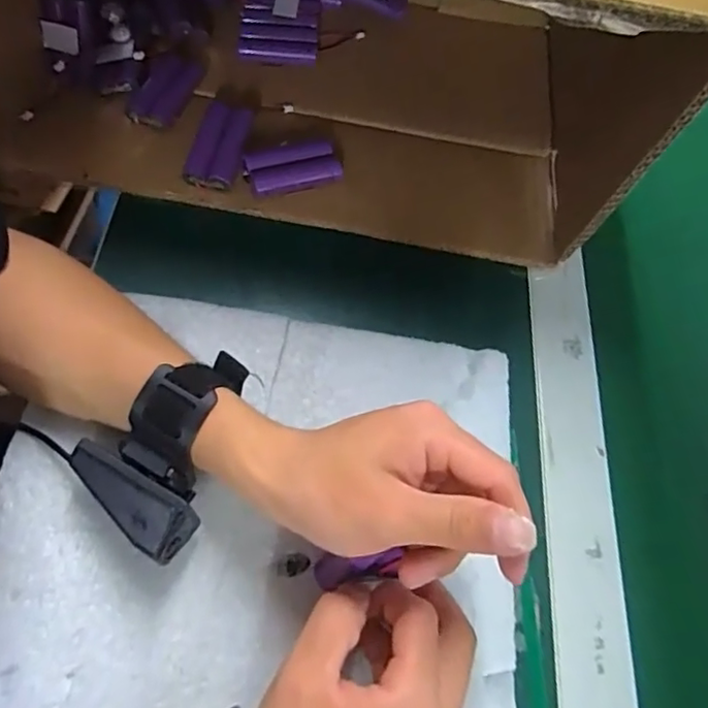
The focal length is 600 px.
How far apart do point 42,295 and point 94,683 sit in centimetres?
18.8

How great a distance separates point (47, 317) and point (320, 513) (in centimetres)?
17.4

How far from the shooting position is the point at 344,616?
0.901 ft

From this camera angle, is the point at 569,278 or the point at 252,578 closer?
the point at 252,578

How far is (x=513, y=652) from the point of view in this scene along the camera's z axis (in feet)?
1.117

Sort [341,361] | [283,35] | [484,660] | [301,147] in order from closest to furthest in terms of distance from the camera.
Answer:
1. [484,660]
2. [341,361]
3. [301,147]
4. [283,35]

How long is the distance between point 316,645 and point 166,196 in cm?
29.4

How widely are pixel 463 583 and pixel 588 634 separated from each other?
0.239 ft

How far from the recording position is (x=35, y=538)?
1.025ft

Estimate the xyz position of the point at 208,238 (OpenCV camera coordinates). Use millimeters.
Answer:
(-105, -84, 410)

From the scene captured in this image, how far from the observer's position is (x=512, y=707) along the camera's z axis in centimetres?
33.3

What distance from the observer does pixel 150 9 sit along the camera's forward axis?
44.6 cm

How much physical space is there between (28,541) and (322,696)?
0.548ft

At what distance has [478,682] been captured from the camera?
0.330 metres

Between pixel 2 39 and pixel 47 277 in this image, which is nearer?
pixel 47 277

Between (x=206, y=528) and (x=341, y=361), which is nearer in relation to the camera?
(x=206, y=528)

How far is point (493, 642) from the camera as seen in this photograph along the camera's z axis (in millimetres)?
339

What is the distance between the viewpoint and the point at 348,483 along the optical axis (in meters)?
0.263

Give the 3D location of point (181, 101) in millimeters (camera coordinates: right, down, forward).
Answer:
(-137, -200, 435)

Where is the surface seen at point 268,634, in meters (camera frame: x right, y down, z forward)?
(-0.046, 0.136, 0.324)

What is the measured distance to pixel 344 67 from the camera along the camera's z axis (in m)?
0.470

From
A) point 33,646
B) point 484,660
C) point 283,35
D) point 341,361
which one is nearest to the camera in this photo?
point 33,646

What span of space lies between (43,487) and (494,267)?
31.6 cm
